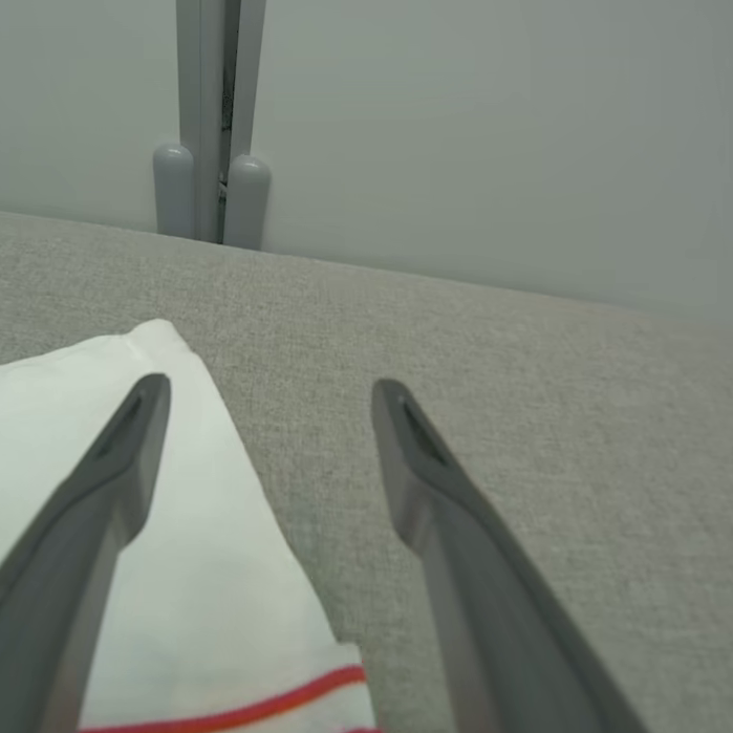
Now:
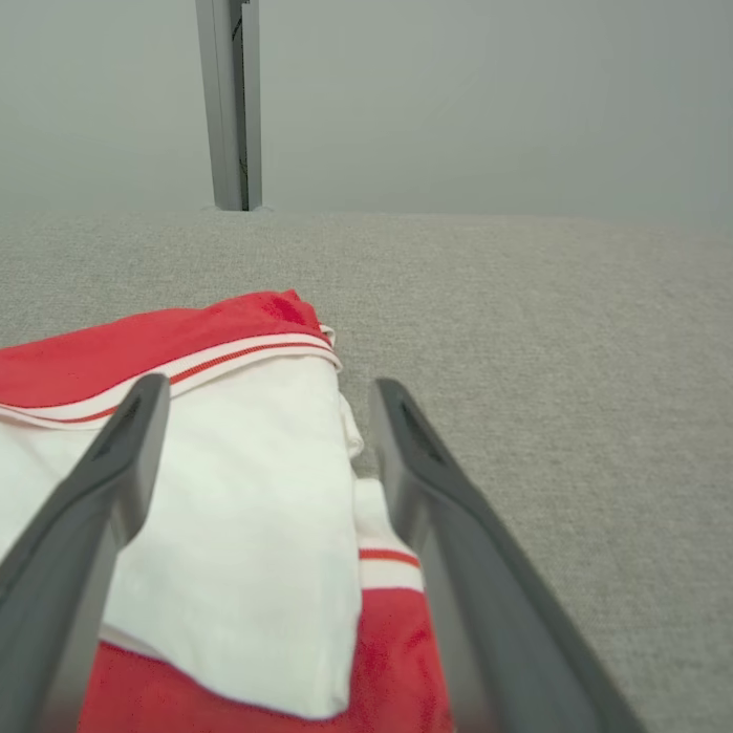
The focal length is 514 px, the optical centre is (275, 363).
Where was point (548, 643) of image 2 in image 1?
on the gripper
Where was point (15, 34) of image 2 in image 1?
out of view
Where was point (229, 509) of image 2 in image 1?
out of view
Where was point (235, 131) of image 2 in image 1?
[220, 35]
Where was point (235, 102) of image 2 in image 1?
out of view
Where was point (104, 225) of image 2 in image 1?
out of view
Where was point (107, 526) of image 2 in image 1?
on the gripper
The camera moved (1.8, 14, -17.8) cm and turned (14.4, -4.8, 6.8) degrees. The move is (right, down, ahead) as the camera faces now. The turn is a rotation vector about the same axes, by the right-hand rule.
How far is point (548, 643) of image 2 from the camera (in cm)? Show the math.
In image 1: it moves with the camera, so can't triangulate
Depth by eye ≈ 5.8 cm
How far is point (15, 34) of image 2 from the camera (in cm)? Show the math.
In image 1: out of view, so can't triangulate
Depth by eye ≈ 56.7 cm
